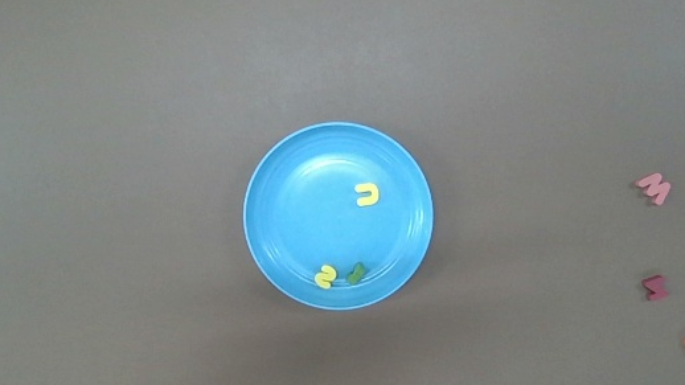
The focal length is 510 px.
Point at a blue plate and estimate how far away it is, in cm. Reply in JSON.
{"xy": [306, 222], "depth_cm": 55.5}
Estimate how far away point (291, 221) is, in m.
0.55
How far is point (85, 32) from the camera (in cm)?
53.4
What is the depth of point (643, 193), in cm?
55.2
